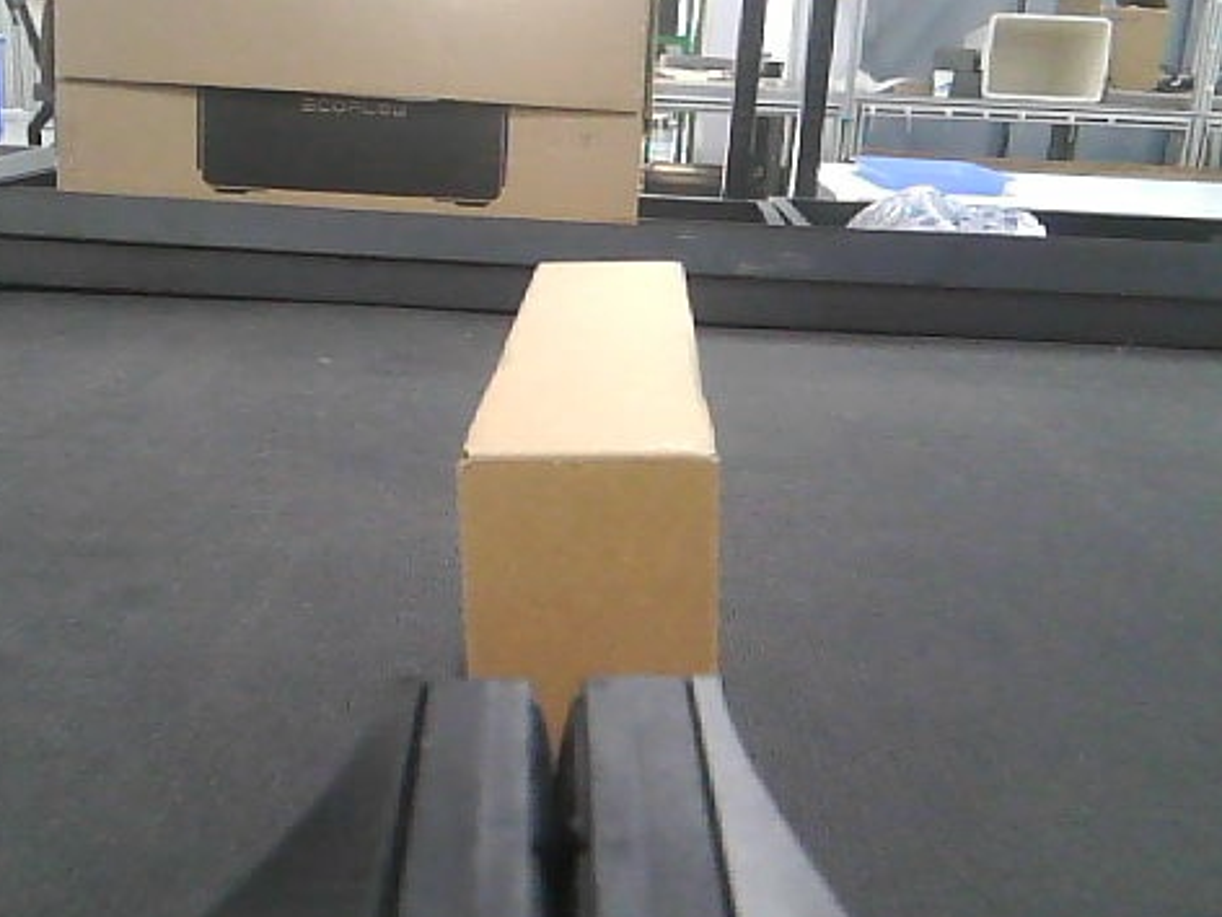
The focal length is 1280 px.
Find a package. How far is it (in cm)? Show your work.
Pixel: (242, 58)
Edges: (54, 48), (648, 83)
Size in pixels = sqrt((648 - 54)^2 + (83 - 48)^2) = 595 px
Physical size: about 47.0 cm
Distance = focal length * physical size / size in pixels = 1280 * 47.0 / 595 = 101.1 cm
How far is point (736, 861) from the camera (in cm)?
8.9
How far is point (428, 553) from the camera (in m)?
0.579
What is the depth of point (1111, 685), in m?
0.498
